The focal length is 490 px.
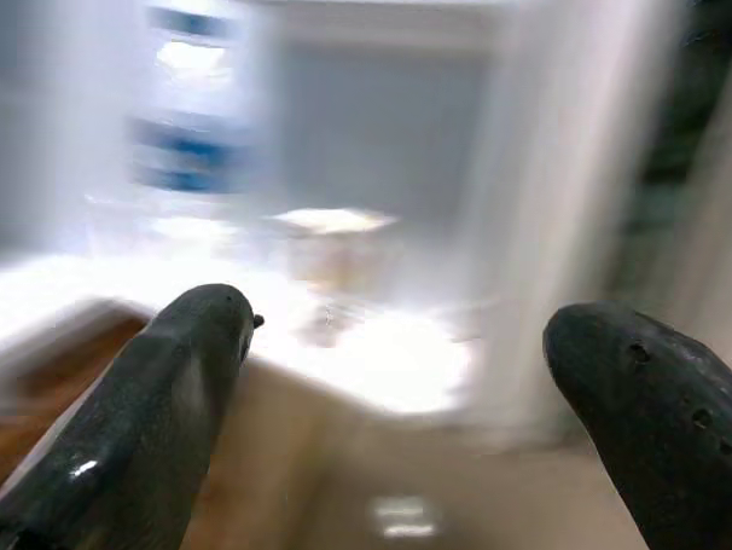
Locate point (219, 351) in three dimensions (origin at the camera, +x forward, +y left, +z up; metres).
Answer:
(0.084, 0.025, -0.013)

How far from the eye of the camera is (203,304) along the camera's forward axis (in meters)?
0.086

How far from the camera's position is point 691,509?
66 millimetres

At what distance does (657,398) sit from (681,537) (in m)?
0.019

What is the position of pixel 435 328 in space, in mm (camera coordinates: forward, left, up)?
(384, -55, -42)

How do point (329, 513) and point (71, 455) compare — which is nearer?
point (71, 455)

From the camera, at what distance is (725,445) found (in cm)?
6.1

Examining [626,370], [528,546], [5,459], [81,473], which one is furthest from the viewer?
[528,546]

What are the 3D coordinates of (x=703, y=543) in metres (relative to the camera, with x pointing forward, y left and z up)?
(0.065, -0.046, -0.036)

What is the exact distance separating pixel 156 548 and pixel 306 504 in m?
0.759

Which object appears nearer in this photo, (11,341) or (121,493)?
(121,493)

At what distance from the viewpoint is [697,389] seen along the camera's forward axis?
0.065 m

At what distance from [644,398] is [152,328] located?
0.076 meters

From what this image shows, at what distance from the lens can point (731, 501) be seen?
6.0 centimetres

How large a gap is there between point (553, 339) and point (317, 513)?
0.755 meters

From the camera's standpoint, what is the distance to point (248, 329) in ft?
0.335

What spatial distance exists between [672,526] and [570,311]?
39 mm

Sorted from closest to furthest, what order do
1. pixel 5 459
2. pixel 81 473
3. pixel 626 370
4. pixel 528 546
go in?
1. pixel 81 473
2. pixel 626 370
3. pixel 5 459
4. pixel 528 546

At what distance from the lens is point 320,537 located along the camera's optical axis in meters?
0.771

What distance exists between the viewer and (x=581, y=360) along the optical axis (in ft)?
0.290

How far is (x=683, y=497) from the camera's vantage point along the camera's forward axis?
0.220 feet

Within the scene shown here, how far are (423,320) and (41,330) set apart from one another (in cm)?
31.7

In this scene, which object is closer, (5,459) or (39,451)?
(39,451)
